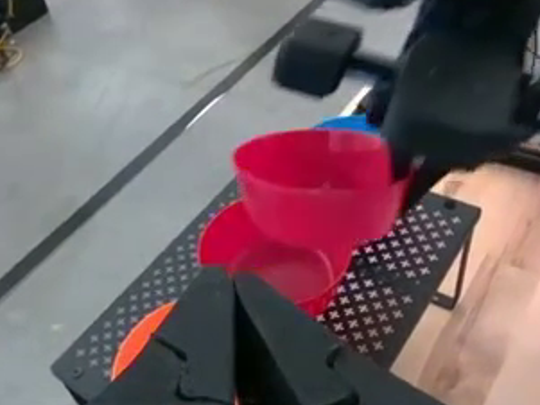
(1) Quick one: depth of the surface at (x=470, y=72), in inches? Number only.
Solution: 10.8
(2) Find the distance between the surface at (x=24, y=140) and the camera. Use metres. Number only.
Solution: 2.412
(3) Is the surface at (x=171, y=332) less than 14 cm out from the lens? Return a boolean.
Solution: true
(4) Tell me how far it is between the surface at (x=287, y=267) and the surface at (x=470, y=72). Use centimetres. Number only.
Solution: 25.9
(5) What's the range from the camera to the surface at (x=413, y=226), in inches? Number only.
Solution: 20.5
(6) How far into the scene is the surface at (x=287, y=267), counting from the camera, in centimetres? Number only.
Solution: 49.4
